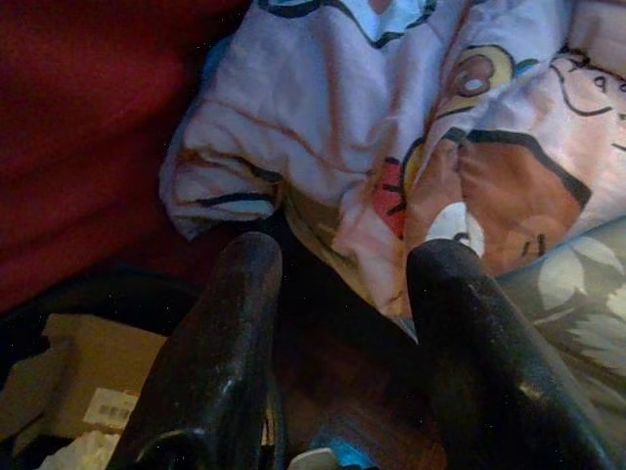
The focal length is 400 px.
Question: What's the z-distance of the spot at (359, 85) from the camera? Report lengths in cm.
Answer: 24 cm.

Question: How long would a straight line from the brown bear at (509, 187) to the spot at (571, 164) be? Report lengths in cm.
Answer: 4 cm.

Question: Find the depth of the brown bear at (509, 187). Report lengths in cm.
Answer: 21 cm.

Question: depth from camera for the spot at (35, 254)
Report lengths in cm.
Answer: 27 cm.

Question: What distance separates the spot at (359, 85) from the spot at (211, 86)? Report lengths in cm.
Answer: 10 cm.

